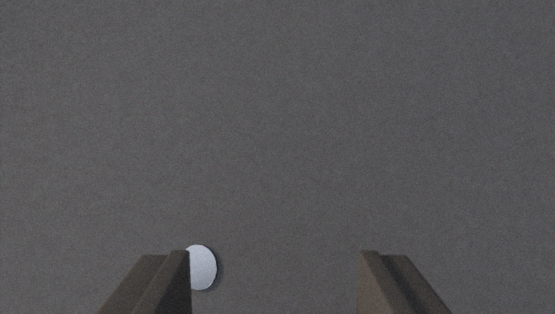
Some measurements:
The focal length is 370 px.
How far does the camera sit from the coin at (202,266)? 6.4 inches
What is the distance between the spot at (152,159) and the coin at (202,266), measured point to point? 2.3 inches
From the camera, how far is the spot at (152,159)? 7.2 inches
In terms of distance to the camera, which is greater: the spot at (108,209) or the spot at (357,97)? the spot at (108,209)
